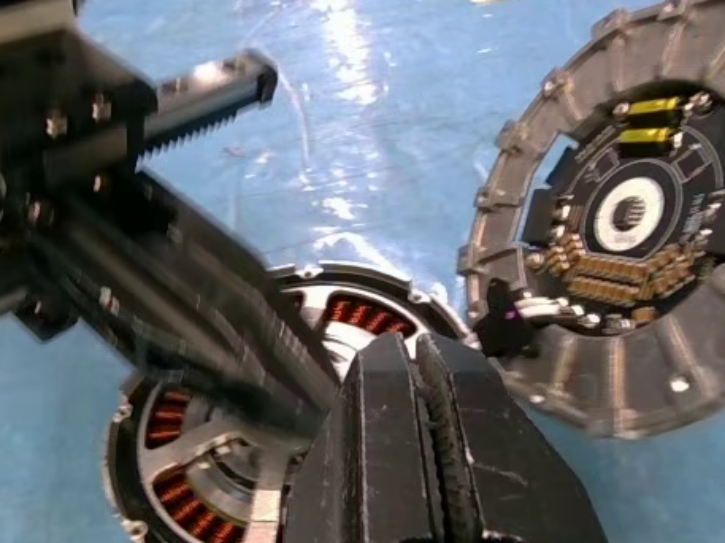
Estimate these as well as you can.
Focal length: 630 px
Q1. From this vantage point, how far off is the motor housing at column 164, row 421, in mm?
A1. It's roughly 156 millimeters from the lens.

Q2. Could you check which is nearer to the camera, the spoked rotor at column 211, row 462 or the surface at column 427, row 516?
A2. I'd say the surface at column 427, row 516.

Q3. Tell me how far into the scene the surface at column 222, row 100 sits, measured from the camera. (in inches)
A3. 5.8 inches, roughly.

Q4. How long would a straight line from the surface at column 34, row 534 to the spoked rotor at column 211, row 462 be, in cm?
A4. Best guess: 7.4 centimeters.

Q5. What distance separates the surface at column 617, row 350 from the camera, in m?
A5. I'd say 0.125 meters.

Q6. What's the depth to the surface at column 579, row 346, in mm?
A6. Looks like 134 millimeters.

